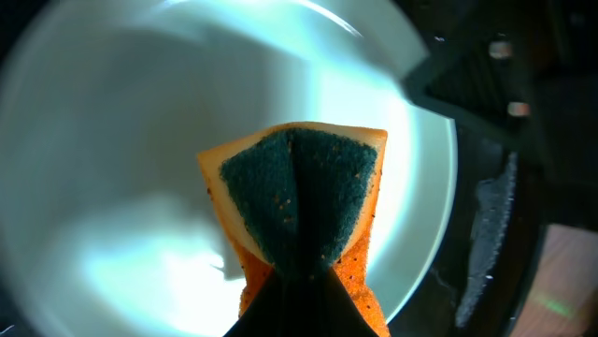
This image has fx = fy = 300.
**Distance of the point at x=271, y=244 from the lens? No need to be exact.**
0.08 metres

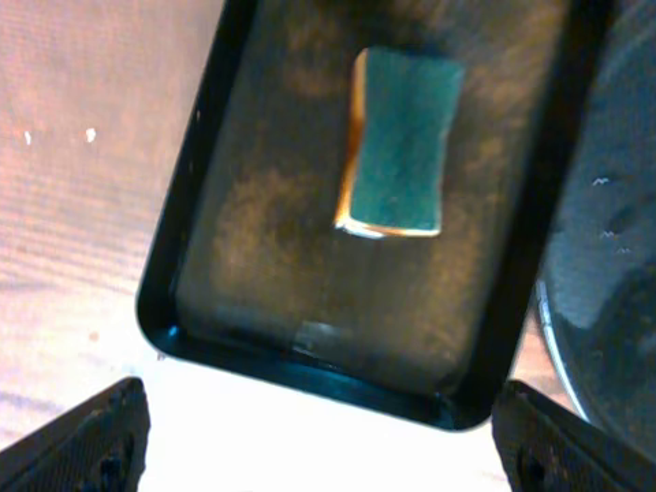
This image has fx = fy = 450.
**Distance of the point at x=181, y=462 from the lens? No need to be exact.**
0.25 metres

